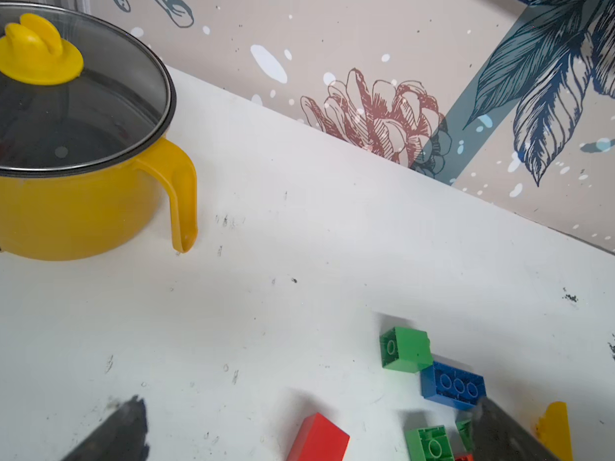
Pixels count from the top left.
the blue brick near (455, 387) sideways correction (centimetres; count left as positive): -15.0
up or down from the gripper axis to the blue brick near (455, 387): down
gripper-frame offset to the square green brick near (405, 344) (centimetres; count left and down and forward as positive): [-9.8, 15.9, 18.2]
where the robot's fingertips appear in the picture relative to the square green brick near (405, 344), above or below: below
